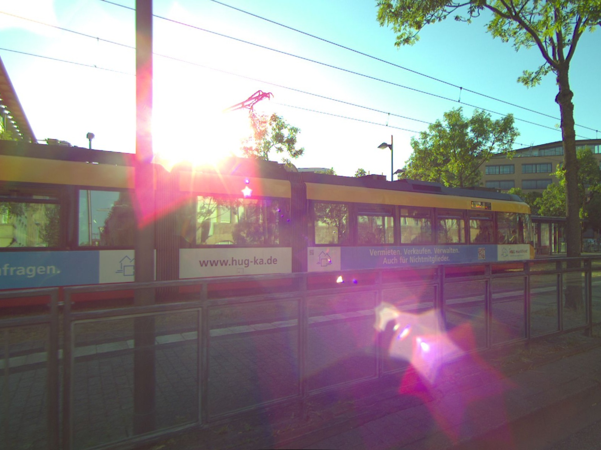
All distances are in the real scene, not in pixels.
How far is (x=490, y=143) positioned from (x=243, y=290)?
18.7 m

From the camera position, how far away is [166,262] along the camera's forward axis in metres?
8.20

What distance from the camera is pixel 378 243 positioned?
37.8 ft

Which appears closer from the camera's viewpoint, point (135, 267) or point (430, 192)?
point (135, 267)

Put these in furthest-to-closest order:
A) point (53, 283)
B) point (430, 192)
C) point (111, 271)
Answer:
point (430, 192)
point (111, 271)
point (53, 283)

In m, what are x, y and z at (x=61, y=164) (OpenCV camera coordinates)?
(-4.71, -1.15, 7.25)

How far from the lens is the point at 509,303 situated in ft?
20.9

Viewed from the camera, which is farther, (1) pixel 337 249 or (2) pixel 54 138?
(1) pixel 337 249

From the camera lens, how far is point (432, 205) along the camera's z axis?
12807 mm

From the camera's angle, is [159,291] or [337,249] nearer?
[159,291]

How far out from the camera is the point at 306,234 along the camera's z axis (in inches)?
401

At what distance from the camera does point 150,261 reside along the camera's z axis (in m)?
8.02

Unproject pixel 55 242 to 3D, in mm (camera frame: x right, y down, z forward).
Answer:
(-4747, 323, 7147)

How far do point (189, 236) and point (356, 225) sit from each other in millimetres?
4990

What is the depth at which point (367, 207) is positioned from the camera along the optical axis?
11399mm

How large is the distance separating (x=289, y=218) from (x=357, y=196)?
2.39 metres

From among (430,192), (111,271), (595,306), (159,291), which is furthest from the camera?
(430,192)

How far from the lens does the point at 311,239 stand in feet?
33.6

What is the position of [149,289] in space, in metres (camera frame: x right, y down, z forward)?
(-3.29, 1.35, 8.02)

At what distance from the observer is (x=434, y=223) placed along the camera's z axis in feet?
42.8

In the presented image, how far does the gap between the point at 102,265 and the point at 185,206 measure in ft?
6.88

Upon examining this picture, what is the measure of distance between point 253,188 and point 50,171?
427 centimetres

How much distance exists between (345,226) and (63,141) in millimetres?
8773
